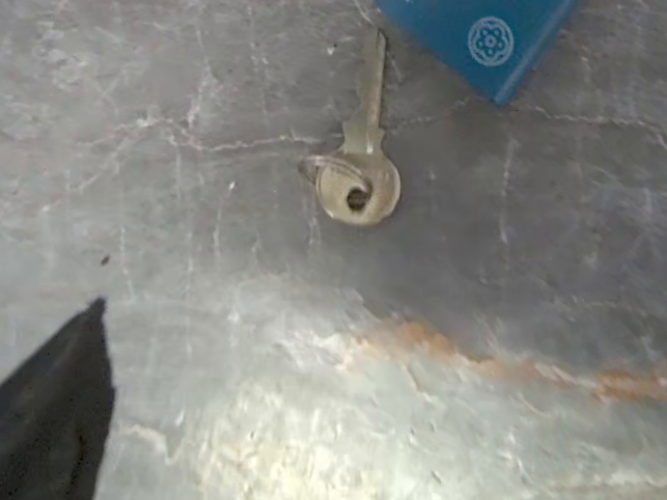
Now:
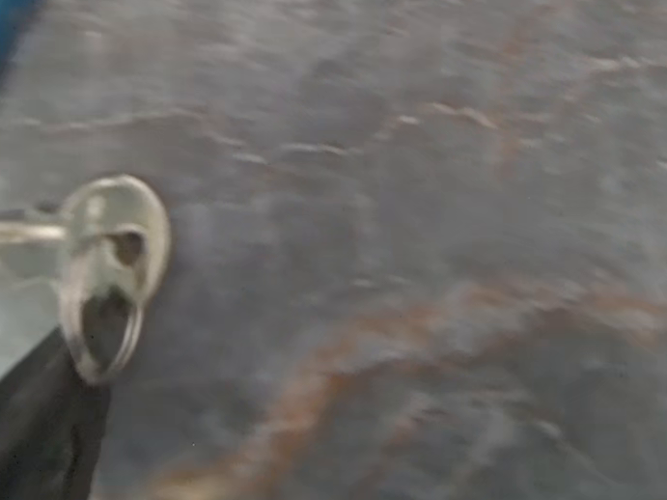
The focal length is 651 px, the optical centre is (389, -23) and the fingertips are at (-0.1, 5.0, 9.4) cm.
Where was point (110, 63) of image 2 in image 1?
[594, 80]
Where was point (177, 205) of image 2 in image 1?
[633, 187]
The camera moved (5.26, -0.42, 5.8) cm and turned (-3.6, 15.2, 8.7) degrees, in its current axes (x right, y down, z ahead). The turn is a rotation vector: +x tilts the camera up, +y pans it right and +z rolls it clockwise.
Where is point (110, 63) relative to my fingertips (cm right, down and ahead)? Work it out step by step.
Same point in image 1: (594, 80)
Lens distortion: small
Corrected for the turn = (594, 80) rotated by (3.6, -15.2, -8.7) degrees = (424, 17)
Disparity in x = 424 - 110 = 314 px
Pixels from centre = 424 - 389 = 35 px
Depth = (focal length × move right - pixels from centre × move ahead) / disparity = (651 × 5.26 - 35 × 5.8) / 314 = (3424.26 - 203) / 314 = 3221.26 / 314 = 10.3 cm
Right of the camera = (x - centre x) × depth / focal length = (110 - 389) × 10.3 / 651 = -4.4 cm
Down from the camera = (y - centre y) × depth / focal length = (63 - (-23)) × 10.3 / 651 = 1.4 cm
Offset = (right, down, depth) - fingertips = (-4.4, 1.4, 10.3) - (-0.1, 5.0, 9.4) = (-4.3, -3.6, 0.9) cm
Between the fingers? no
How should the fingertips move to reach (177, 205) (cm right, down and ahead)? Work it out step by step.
Same point in image 1: (633, 187)
Lens distortion: small
Corrected for the turn = (633, 187) rotated by (3.6, -15.2, -8.7) degrees = (471, 107)
Disparity in x = 471 - 177 = 294 px
Pixels from centre = 471 - 389 = 82 px
Depth = (focal length × move right - pixels from centre × move ahead) / disparity = (651 × 5.26 - 82 × 5.8) / 294 = (3424.26 - 475.6) / 294 = 2948.66 / 294 = 10.0 cm
Right of the camera ≈ -3.3 cm
Down from the camera ≈ 3.3 cm
Offset = (right, down, depth) - fingertips = (-3.3, 3.3, 10.0) - (-0.1, 5.0, 9.4) = (-3.2, -1.7, 0.6) cm
Between the fingers? maybe
